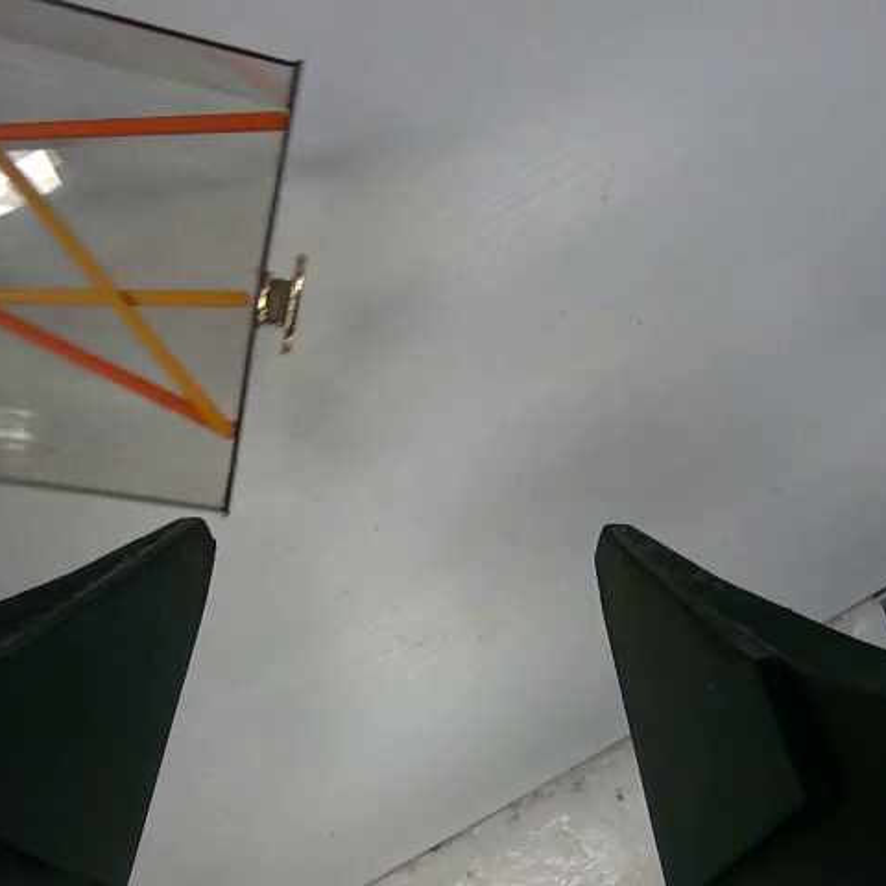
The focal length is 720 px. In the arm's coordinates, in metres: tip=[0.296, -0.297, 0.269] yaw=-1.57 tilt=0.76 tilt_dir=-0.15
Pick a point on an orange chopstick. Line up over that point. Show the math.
Orange chopstick: at (263, 120)
Where the gripper would land: (356, 426)
Offset right in the image ≈ -0.046 m
Offset up in the image ≈ 0.152 m
Image right, in the arm's axes = (cos(yaw), sin(yaw)) = (cos(-1.57), sin(-1.57)) = (0.001, -1.000)
Image up, in the arm's axes = (-sin(yaw), cos(yaw)) = (1.000, 0.001)
Move = offset right × image right + offset up × image up = -0.046 × (0.001, -1.000) + 0.152 × (1.000, 0.001) = (0.152, 0.046) m
Goal = tip + move = (0.296, -0.297) + (0.152, 0.046) = (0.448, -0.251) m
Distance to move = √(0.152² + 0.046²) = 0.159 m
Lined up already (within 0.02 m)? 0.159 ≥ 0.02, so no
